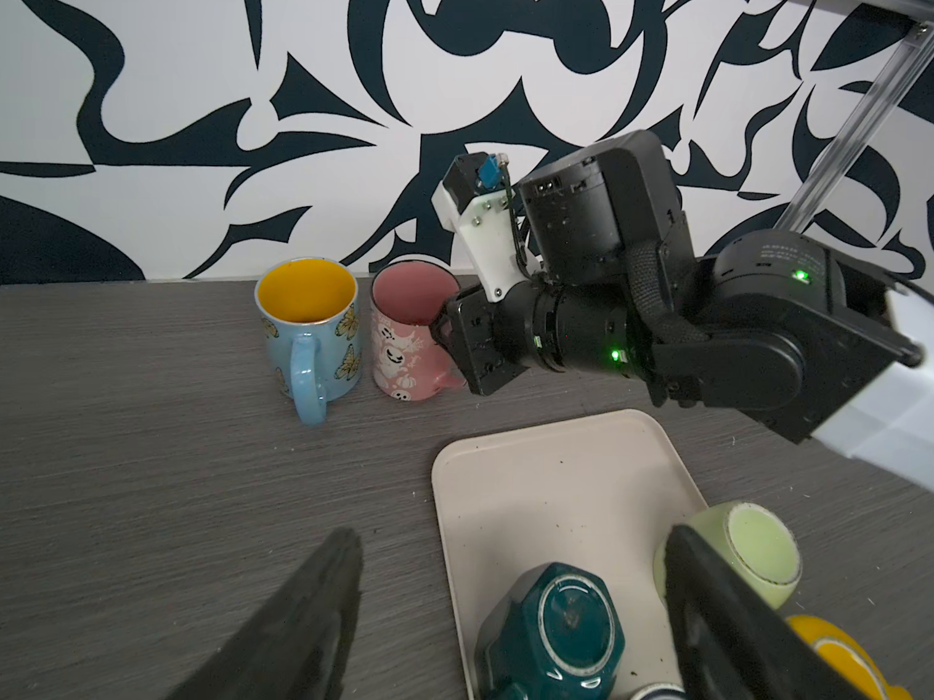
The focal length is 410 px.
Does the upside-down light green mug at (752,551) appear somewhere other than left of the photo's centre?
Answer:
yes
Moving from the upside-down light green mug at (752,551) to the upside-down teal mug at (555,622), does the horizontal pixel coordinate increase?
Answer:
no
